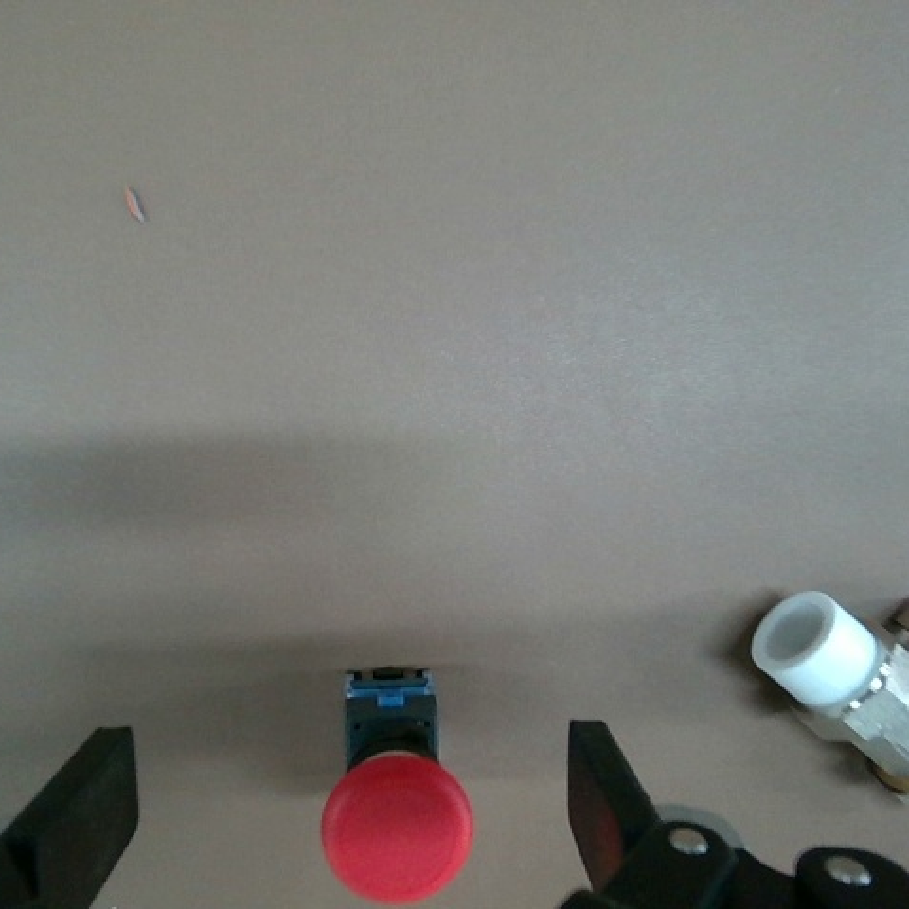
Query: What's the horizontal offset of the red button at [398, 813] from the tool tip in this view (cm)? Positive means right.
Result: 1.0
Query: How far in the gripper's pointing direction does the red button at [398, 813] lie beyond the fingertips (cm)?
Result: 1.8
